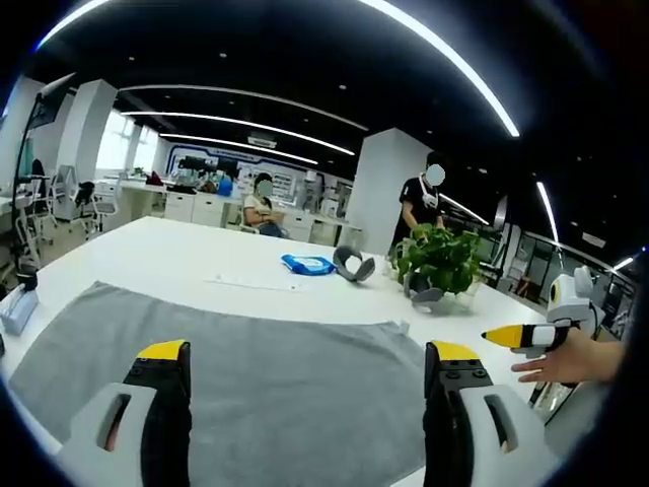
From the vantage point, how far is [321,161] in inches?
216.90

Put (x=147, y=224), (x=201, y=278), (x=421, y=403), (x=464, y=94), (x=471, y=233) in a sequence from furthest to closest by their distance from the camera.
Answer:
(x=464, y=94)
(x=147, y=224)
(x=471, y=233)
(x=201, y=278)
(x=421, y=403)

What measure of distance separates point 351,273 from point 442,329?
364 millimetres

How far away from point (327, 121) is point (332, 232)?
94.52 inches

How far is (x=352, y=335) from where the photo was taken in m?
0.410

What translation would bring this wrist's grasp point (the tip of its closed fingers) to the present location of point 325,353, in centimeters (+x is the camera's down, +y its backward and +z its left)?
(13.1, -21.0, -1.8)

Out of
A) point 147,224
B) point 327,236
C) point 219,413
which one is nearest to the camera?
point 219,413

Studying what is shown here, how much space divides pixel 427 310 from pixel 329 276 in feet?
1.182

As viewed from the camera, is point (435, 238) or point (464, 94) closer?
point (435, 238)

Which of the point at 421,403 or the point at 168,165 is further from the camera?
the point at 168,165

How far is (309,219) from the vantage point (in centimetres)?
293.4

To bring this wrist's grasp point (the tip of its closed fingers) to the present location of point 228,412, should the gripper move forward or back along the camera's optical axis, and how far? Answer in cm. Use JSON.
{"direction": "forward", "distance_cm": 5.0}

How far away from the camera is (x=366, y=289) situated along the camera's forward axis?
0.697 meters

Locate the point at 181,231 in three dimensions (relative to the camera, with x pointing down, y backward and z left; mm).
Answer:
(-64, -788, 575)

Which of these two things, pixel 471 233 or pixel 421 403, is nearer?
pixel 421 403

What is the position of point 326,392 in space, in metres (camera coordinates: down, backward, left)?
(0.200, -0.247, -0.014)

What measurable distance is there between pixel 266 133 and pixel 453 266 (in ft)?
19.003

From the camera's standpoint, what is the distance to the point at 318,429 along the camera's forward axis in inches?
7.13

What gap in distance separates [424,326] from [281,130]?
17.304ft

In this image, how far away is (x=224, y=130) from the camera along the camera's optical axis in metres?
5.142

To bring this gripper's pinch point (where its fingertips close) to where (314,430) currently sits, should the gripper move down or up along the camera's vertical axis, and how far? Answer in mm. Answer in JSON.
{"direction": "down", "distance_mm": 159}

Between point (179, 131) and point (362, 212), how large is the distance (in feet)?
18.939

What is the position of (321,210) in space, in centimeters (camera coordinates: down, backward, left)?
(-67.0, -393.4, -11.2)

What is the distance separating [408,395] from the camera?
25.4 centimetres

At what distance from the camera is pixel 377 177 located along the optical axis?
341.7 centimetres

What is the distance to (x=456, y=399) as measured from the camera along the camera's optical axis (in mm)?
53

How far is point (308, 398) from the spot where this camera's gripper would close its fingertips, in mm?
180
